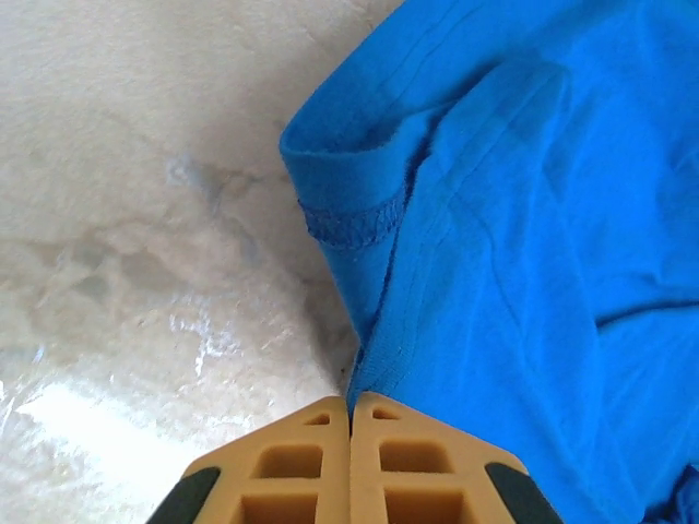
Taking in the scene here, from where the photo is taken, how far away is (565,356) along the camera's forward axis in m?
0.20

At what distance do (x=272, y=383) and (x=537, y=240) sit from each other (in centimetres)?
12.1

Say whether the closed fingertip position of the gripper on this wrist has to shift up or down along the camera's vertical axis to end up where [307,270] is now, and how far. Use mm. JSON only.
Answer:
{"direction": "up", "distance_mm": 31}

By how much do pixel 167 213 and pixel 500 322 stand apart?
5.18 inches

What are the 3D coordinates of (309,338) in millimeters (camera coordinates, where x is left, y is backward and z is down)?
(12, -144, 27)

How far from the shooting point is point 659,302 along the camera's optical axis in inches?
9.53

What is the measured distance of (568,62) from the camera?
167 millimetres

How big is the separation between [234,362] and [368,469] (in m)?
0.08

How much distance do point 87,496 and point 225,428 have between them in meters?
0.04

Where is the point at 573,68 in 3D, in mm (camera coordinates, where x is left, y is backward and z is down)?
(-92, -170, -77)

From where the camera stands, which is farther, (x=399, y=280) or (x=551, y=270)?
(x=551, y=270)

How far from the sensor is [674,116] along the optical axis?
0.21 m

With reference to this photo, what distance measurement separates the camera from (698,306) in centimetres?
25.6

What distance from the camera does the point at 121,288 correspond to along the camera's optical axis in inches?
4.31

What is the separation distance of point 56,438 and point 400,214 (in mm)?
112

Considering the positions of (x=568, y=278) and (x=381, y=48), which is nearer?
(x=381, y=48)

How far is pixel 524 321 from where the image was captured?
0.18 m

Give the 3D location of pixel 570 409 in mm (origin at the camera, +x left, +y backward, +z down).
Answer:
(-112, -209, 75)

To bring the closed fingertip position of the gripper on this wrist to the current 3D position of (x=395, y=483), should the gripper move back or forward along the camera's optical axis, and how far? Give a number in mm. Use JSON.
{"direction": "back", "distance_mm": 35}

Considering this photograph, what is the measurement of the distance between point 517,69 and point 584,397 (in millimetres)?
159

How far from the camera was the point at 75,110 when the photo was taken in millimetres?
96

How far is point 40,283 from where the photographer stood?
0.10m

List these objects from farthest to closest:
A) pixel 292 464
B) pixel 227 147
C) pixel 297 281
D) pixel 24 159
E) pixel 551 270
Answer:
pixel 551 270, pixel 297 281, pixel 227 147, pixel 24 159, pixel 292 464

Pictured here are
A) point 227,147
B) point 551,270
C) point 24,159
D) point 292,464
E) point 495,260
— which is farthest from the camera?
point 551,270

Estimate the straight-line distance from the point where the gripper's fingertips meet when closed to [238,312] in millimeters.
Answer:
51

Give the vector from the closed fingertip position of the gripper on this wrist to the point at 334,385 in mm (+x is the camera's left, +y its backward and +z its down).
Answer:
(5, -60, 11)
